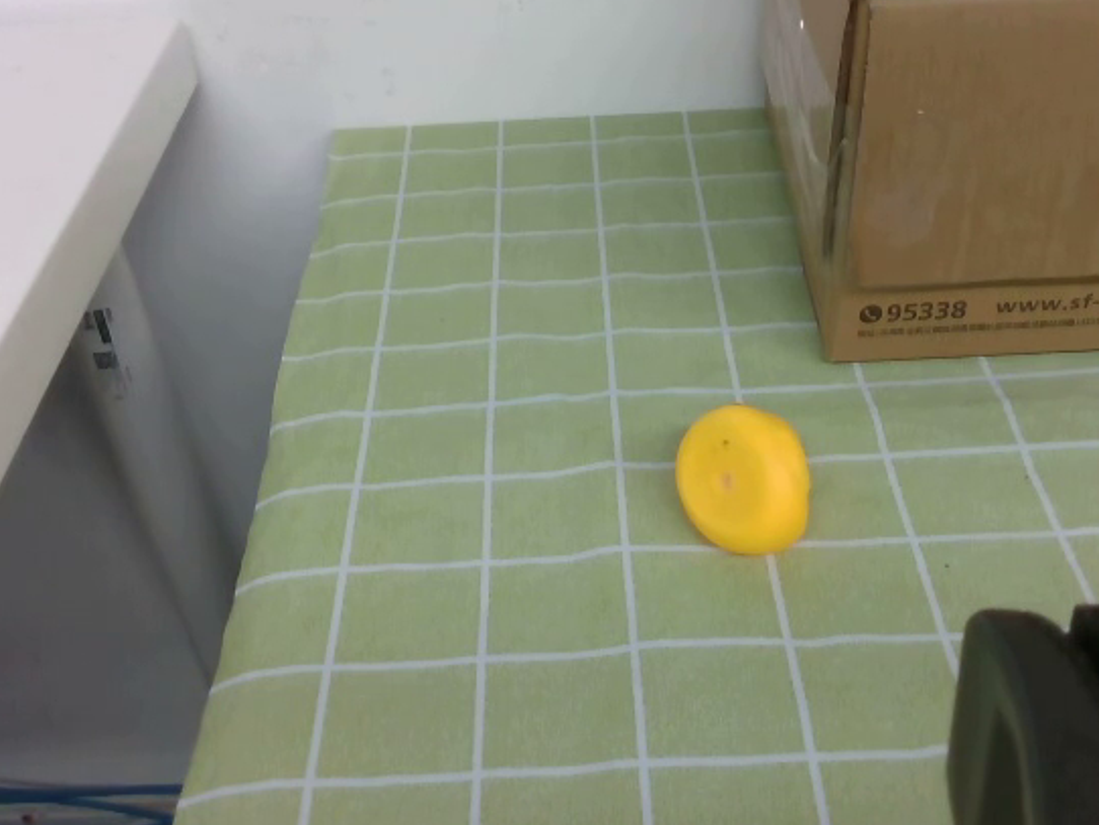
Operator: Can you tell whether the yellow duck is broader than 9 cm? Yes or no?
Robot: no
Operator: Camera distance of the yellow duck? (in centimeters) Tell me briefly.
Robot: About 36.8 cm from the camera.
